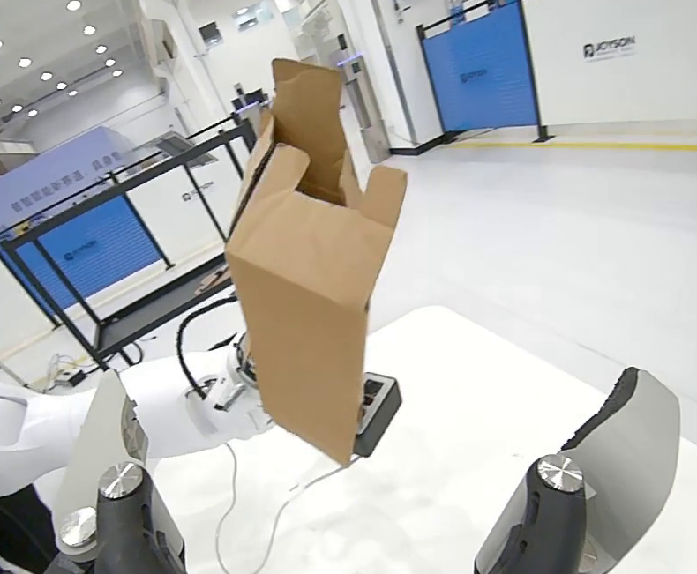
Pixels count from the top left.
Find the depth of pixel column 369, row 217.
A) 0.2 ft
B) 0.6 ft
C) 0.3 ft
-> B
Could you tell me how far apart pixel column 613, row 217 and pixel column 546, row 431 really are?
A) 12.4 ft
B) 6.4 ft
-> B
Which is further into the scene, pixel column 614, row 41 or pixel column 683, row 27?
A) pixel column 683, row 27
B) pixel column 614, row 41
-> B
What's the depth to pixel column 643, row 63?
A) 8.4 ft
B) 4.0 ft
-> A
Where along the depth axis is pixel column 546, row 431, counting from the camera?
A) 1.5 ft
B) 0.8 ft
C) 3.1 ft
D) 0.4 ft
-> A
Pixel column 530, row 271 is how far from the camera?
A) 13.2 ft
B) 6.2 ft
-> B
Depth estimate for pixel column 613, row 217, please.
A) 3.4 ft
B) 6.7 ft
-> B
